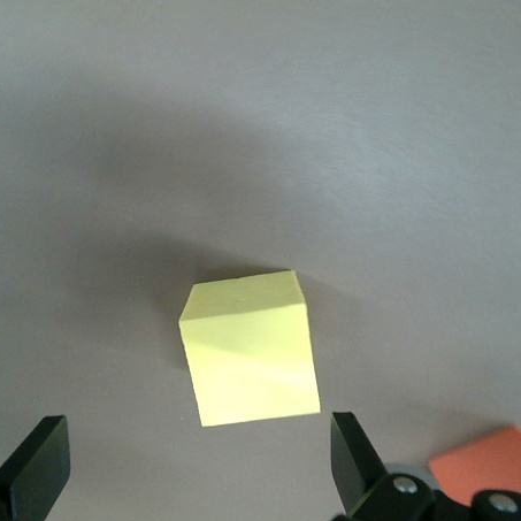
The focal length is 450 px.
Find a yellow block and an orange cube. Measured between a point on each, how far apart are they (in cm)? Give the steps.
Yellow block: at (251, 349), depth ≈ 21.7 cm
Orange cube: at (498, 470), depth ≈ 26.1 cm
Gap in the image plane ≈ 17.0 cm
Depth gap = 26.1 - 21.7 = 4.4 cm
Distance = √(gap in the image plane² + depth gap²) = √(17.0² + 4.4²) = 17.6 cm
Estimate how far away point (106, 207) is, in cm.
26.3
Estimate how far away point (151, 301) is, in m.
0.276
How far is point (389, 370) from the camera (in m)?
0.280
